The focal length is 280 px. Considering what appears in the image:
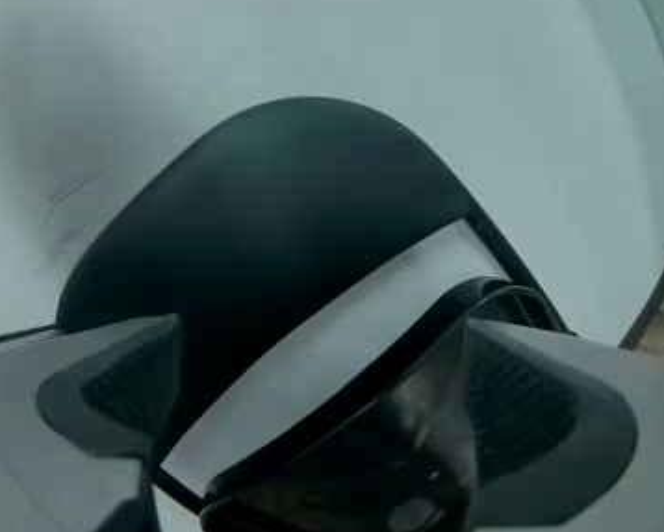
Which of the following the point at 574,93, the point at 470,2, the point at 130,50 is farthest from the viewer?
the point at 574,93

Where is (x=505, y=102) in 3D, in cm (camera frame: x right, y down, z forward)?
(20.8, -17.9, 26.1)

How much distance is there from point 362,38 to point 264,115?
13.2 cm

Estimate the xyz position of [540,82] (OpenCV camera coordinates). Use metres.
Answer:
(0.275, -0.216, 0.260)

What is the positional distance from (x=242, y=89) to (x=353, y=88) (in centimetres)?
10.6

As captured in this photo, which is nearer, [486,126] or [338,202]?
[338,202]

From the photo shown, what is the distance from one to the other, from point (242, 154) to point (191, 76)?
0.10 meters

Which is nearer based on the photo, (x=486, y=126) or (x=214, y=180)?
(x=214, y=180)

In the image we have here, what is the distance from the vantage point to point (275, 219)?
0.720 feet

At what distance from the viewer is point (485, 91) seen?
0.25m

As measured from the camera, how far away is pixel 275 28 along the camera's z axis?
19.5 cm

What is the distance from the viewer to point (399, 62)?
226 mm

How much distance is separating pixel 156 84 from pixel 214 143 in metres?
0.10

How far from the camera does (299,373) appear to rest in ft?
1.02

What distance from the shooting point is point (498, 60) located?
0.24 metres

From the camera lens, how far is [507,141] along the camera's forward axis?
278 mm

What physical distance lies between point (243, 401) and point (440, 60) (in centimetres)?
43.0

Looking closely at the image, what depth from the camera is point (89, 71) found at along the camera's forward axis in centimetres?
17.4

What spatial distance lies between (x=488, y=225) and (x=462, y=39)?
20.6cm

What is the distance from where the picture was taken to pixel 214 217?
0.21 metres

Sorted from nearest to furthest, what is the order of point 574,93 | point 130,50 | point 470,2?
point 130,50 < point 470,2 < point 574,93

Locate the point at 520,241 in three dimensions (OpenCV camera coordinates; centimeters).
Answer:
(24.3, -2.0, 33.0)

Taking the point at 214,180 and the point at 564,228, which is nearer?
the point at 214,180
